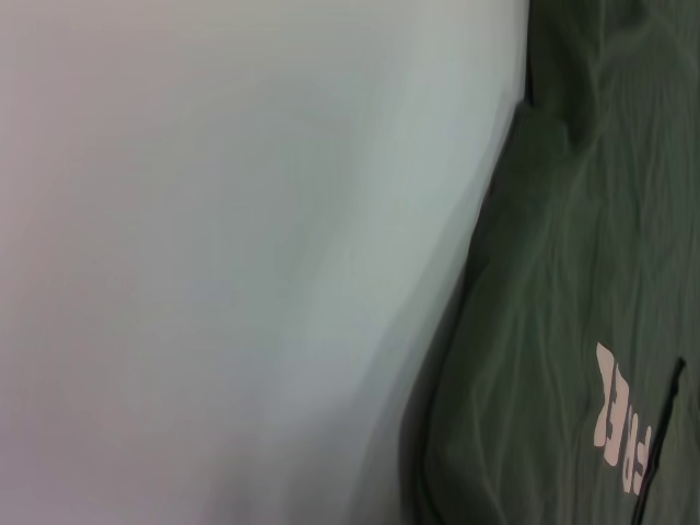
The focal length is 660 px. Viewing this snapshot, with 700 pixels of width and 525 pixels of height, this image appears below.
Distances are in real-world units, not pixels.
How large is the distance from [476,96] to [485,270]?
0.064 m

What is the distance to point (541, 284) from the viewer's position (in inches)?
10.68

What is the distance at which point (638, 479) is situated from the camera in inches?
16.57

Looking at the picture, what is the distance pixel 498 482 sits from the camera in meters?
0.243

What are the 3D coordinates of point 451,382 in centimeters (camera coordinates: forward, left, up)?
(21.9, -3.6, -3.8)

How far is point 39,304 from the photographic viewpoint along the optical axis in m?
0.112

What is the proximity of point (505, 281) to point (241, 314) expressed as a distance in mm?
123

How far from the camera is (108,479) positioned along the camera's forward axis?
0.122 m

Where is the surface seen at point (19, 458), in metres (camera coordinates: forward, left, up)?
(0.109, 0.052, -0.031)

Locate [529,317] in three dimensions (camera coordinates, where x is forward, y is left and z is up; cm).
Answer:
(25.9, -7.3, -2.0)

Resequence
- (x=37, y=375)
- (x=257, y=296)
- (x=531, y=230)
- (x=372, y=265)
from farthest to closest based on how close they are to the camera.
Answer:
(x=531, y=230) > (x=372, y=265) > (x=257, y=296) > (x=37, y=375)

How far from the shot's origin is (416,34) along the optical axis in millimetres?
211

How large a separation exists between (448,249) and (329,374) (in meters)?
0.075

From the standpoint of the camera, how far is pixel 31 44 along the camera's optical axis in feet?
0.364

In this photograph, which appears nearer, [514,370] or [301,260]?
[301,260]

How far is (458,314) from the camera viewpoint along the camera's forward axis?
9.32 inches

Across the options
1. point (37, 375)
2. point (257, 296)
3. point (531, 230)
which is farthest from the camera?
point (531, 230)

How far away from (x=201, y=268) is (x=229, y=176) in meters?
0.022

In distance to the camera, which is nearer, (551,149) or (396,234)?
(396,234)

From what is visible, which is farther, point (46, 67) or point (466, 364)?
point (466, 364)

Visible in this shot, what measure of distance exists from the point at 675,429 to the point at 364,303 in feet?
1.290

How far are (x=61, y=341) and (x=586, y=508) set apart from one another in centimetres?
29.4

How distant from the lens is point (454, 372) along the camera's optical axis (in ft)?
0.723
